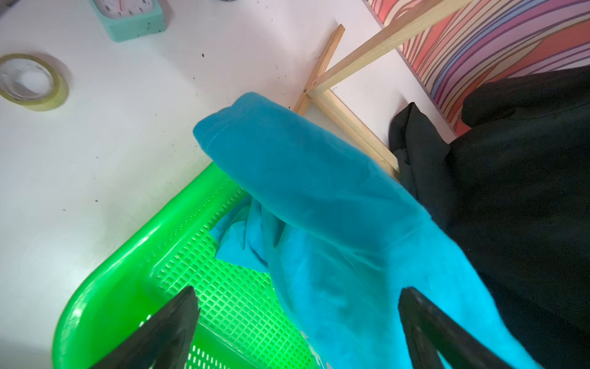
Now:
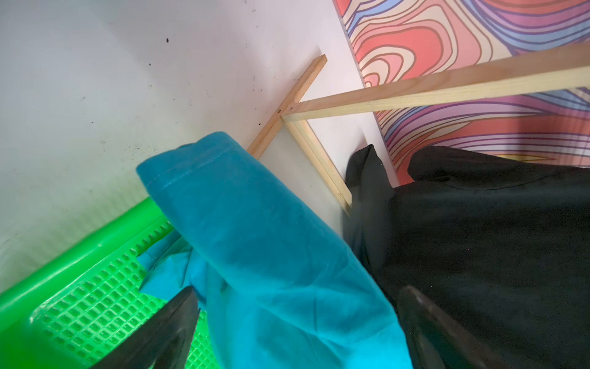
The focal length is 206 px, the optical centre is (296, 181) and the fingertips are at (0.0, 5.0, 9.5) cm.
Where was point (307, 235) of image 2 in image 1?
[329, 156]
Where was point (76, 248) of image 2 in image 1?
[163, 211]
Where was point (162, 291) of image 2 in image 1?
[231, 256]
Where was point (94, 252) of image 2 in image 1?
[176, 212]
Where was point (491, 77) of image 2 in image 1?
out of view
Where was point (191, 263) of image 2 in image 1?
[248, 228]
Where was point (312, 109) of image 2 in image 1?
[332, 75]
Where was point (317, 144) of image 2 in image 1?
[347, 112]
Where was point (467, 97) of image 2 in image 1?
out of view
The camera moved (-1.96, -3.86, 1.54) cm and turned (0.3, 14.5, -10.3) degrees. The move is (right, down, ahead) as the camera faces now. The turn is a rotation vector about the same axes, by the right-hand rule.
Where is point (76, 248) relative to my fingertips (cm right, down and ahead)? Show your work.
In image 1: (163, 211)
Lens distortion: small
With the camera's turn undone = (163, 211) rotated by (-0.3, -14.5, 10.3) degrees = (68, 184)
Parallax in y = 184 − 248 = -64 px
Pixels from centre = 184 − 181 = 3 px
Depth = (focal length × move down − pixels from centre × move ahead) / parallax = (206 × (-3.86) − 3 × 1.54) / (-64) = (-795.16 − 4.62) / (-64) = -799.78 / (-64) = 12.5 cm
Right of the camera ≈ -13.3 cm
Down from the camera ≈ 3.8 cm
Offset = (right, down, depth) − fingertips = (-13.3, 3.8, 12.5) − (0.0, 5.0, 9.5) = (-13.3, -1.2, 3.0) cm
Would closing now pinch that exact spot? no
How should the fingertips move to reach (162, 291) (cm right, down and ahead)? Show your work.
In image 1: (231, 256)
Lens distortion: small
With the camera's turn undone = (231, 256) rotated by (-0.3, -14.5, 10.3) degrees = (152, 248)
Parallax in y = 248 − 291 = -43 px
Pixels from centre = 248 − 181 = 67 px
Depth = (focal length × move down − pixels from centre × move ahead) / parallax = (206 × (-3.86) − 67 × 1.54) / (-43) = (-795.16 − 103.18) / (-43) = -898.34 / (-43) = 20.9 cm
Right of the camera ≈ -13.6 cm
Down from the camera ≈ 10.5 cm
Offset = (right, down, depth) − fingertips = (-13.6, 10.5, 20.9) − (0.0, 5.0, 9.5) = (-13.6, 5.5, 11.4) cm
Would closing now pinch that exact spot? no
